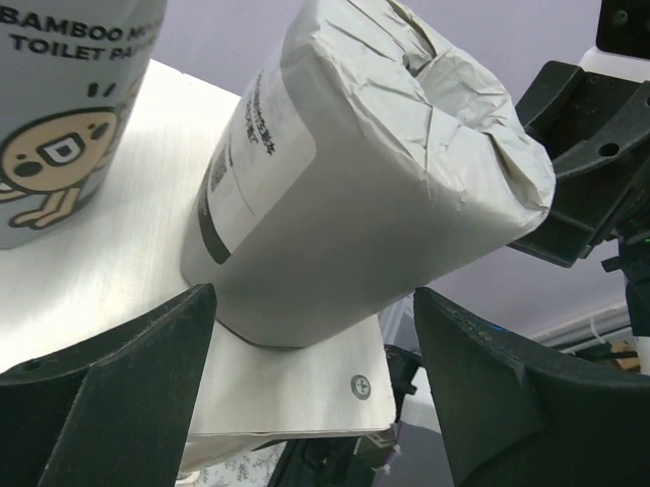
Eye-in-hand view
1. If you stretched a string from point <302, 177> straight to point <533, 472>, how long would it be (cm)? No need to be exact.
Somewhere around 8 cm.
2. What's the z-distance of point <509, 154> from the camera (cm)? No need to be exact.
The camera is 11 cm from point <509, 154>.
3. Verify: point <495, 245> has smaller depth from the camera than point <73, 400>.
No
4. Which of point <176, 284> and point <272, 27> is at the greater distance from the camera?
Point <272, 27> is the more distant one.
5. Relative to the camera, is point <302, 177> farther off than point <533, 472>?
Yes
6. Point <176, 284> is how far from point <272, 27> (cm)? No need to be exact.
roughly 55 cm
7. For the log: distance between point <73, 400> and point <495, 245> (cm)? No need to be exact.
The distance is about 11 cm.
